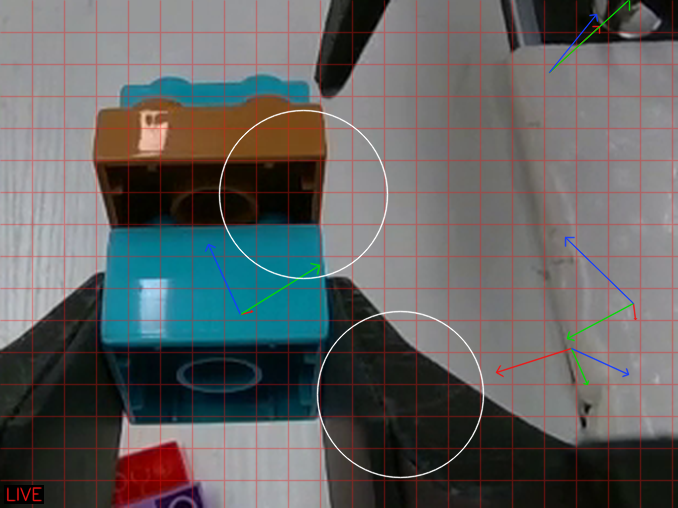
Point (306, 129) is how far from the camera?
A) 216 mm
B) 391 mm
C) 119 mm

C

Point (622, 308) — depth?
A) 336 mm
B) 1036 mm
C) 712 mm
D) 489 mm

A

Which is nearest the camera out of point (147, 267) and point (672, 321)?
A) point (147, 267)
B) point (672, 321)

A

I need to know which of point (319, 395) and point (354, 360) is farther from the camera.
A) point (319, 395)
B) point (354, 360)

A

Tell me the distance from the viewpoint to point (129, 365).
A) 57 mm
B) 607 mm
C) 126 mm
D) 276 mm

C

